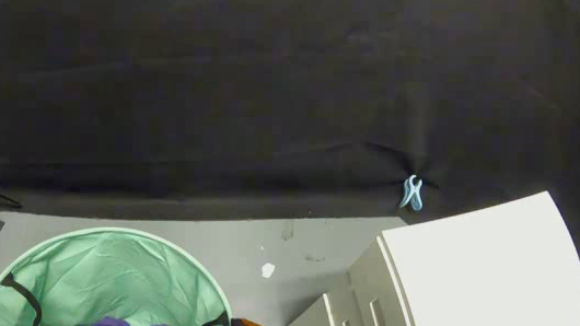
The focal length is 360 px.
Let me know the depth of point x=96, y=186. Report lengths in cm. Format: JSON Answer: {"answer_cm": 89.7}
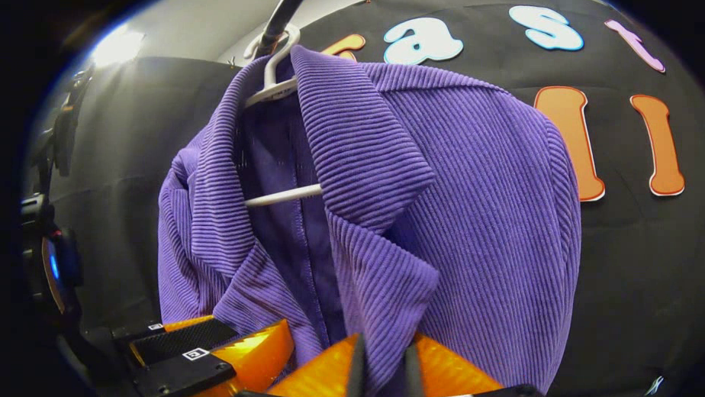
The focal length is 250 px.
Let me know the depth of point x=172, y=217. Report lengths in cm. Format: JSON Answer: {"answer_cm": 19.4}
